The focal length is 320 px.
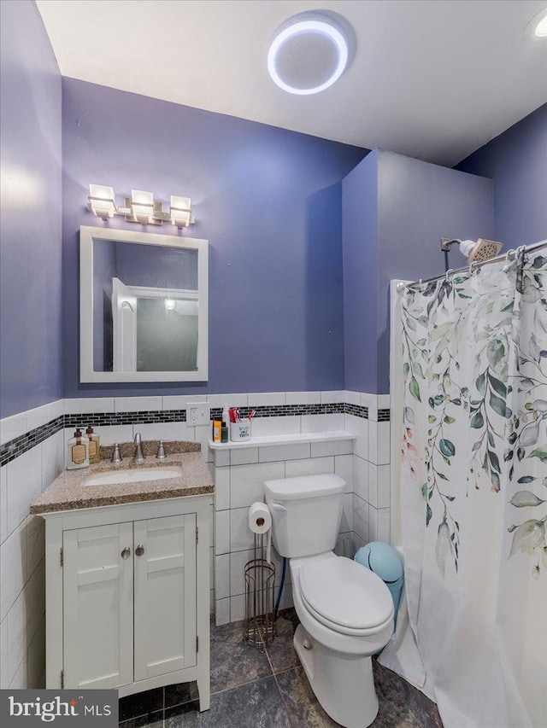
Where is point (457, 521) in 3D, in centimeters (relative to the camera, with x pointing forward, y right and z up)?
(132, 76, -65)

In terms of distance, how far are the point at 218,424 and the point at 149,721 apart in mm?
1142

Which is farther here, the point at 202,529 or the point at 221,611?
the point at 221,611

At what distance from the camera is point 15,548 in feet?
3.38

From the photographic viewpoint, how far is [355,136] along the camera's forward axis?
1.94 metres

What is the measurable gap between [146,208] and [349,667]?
2.17 metres

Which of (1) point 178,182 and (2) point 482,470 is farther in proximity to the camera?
(1) point 178,182

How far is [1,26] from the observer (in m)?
0.94

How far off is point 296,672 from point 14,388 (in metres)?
1.62

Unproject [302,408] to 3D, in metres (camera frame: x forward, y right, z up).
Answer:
(1.88, 0.17, -0.26)

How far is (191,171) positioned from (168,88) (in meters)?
0.38

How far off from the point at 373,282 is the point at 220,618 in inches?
76.1

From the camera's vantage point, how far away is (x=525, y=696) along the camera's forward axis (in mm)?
1087

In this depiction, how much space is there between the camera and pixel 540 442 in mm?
1068

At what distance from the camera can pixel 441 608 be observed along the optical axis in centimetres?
136

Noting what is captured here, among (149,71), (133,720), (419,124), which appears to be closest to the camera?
(133,720)

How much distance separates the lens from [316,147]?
1.95 m

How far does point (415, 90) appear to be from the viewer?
1.60 meters

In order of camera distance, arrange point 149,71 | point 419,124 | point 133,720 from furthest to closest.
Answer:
point 419,124 > point 149,71 > point 133,720

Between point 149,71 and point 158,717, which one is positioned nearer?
point 158,717

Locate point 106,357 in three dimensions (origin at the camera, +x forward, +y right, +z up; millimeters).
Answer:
(1560, -820, 34)

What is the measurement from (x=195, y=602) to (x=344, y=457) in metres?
1.03

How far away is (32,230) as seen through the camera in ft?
3.76
